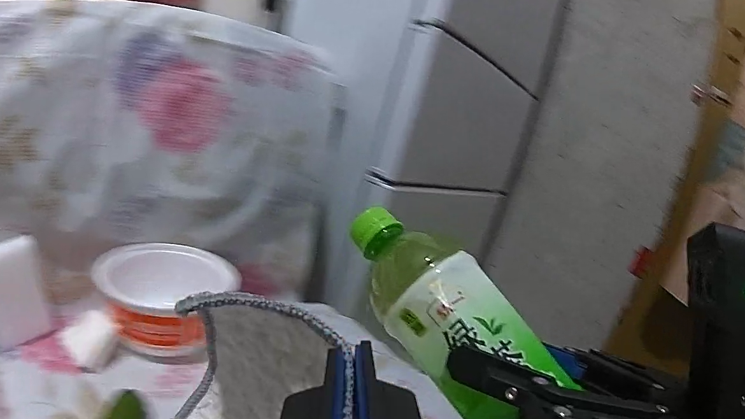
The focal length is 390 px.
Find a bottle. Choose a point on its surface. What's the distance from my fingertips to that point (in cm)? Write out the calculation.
Where the fingertips would meet: pixel (344, 368), depth: about 13.1 cm
Bottle: pixel (435, 302), depth: about 19.1 cm
Ahead = object depth - fingertip depth = 19.1 - 13.1 = 6.0 cm
Right of the fingertips: about 4.5 cm
Down from the fingertips: about -1.6 cm
Straight-line distance = sqrt(ahead^2 + right^2 + down^2) = sqrt(6.0^2 + 4.5^2 + (-1.6)^2) = 7.7 cm
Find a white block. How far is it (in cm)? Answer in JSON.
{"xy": [7, 270], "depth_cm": 27.0}
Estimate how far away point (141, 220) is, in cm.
39.1
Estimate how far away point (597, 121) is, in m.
0.827
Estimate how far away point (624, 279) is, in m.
0.837
